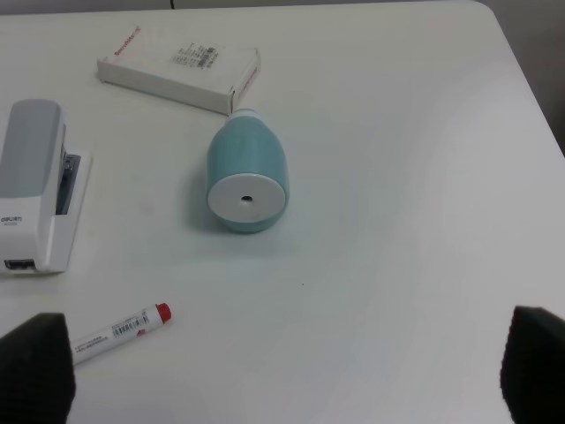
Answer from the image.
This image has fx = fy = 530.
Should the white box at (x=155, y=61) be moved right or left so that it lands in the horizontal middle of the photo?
right
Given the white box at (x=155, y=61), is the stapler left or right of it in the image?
left
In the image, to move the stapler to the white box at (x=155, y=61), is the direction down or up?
up
